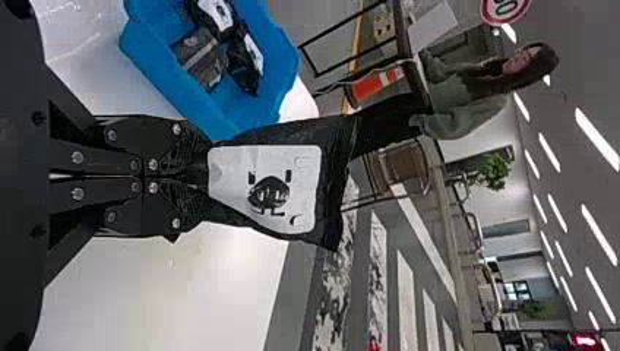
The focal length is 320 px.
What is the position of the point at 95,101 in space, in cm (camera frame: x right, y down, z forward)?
(-23.5, -7.8, 33.8)

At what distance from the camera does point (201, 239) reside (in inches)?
15.97

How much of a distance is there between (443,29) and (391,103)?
496mm

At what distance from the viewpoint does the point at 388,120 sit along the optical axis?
1905 millimetres

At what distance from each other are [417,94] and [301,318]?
55.08 inches

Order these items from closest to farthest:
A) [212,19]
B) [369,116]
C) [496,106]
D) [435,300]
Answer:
1. [212,19]
2. [496,106]
3. [369,116]
4. [435,300]

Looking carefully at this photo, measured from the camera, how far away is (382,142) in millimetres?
1998

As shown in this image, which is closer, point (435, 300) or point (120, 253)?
point (120, 253)

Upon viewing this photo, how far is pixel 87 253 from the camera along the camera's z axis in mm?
289

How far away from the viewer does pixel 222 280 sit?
0.417 metres

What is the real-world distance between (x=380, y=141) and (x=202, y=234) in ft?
5.594

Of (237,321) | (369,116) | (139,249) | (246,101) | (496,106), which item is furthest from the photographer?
(369,116)

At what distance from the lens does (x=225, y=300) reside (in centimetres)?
41.2

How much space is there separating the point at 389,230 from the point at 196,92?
11.223ft

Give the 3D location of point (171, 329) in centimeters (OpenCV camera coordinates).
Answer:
(-15.2, 16.7, 33.7)

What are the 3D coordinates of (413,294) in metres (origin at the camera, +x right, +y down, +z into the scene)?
(1.131, 1.382, 3.625)

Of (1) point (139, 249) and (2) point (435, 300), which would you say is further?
(2) point (435, 300)

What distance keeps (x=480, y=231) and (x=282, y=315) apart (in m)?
6.048

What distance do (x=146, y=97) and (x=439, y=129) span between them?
5.527 feet

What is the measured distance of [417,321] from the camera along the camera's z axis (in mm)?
3525

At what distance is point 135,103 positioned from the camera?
14.91 inches

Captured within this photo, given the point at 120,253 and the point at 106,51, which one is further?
the point at 106,51

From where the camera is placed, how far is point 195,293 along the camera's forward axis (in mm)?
375
